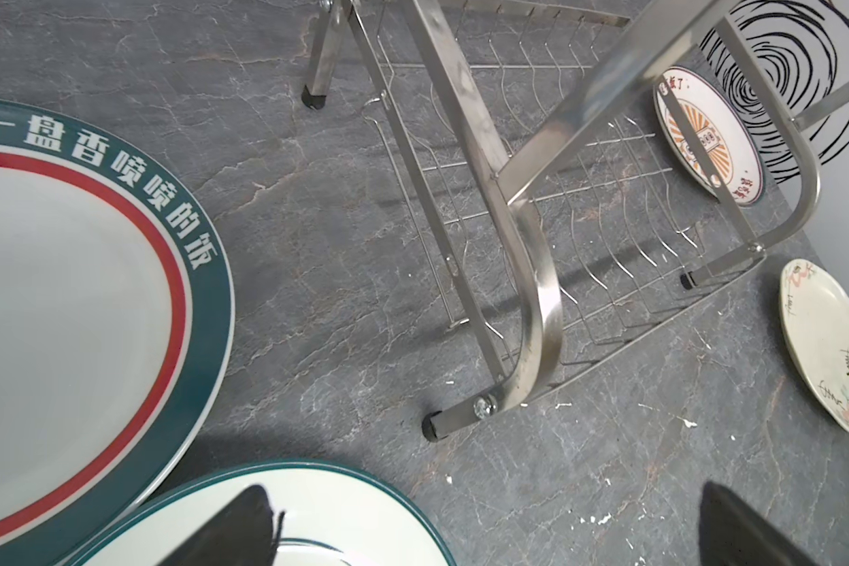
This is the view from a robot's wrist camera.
In this image, the depth of the dish rack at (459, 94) is roughly 18.2 cm.
The forward offset of the green-rimmed plate at (37, 296) from the gripper's fingertips along the approach axis is 11.7 cm.
For the arm to point straight at the dish rack, its up/down shift in the gripper's own frame is 5.6 cm up.
With respect to the fingers, the green-rimmed plate at (37, 296) is located on the left.
Centering the tool tip on the dish rack calls for a sideways translation of 1.0 cm to the left.
